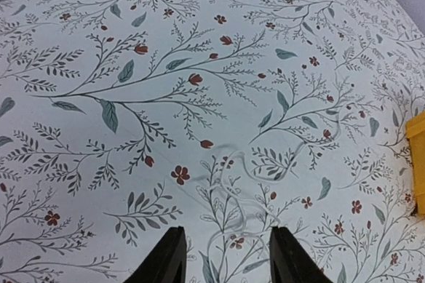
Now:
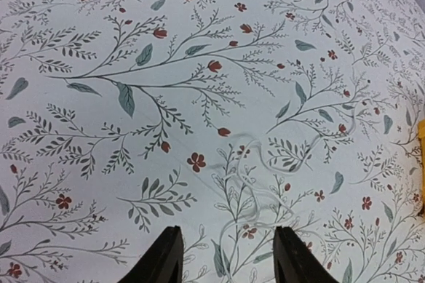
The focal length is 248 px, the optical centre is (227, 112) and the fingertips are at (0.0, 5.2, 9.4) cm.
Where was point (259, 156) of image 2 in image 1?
[243, 166]
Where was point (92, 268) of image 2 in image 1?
out of view
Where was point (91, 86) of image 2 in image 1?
[75, 104]
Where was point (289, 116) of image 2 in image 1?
[271, 124]
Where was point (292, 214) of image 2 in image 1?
[280, 223]
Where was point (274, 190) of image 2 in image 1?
[260, 200]
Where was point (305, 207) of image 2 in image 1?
[292, 215]
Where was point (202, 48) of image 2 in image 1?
[183, 62]
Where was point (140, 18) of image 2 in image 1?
[121, 35]
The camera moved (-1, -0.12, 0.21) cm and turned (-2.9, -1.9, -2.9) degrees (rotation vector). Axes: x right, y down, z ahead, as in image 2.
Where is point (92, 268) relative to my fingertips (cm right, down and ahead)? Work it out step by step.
In image 1: out of view, so can't triangulate
Depth ≈ 15.9 cm
Right of the camera ≈ -11.4 cm
Down from the camera ≈ 13.2 cm
Offset = (right, down, depth) - fingertips = (-11.4, 13.2, 15.9) - (0.0, 5.2, 9.4) = (-11.4, 8.0, 6.5) cm
Would the fingertips close on that exact spot? no
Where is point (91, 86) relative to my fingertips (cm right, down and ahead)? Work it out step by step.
In image 1: (75, 104)
Lens distortion: too large to triangulate
Depth ≈ 22.2 cm
Right of the camera ≈ -13.6 cm
Down from the camera ≈ -2.6 cm
Offset = (right, down, depth) - fingertips = (-13.6, -2.6, 22.2) - (0.0, 5.2, 9.4) = (-13.6, -7.8, 12.8) cm
Would the fingertips close on that exact spot? no
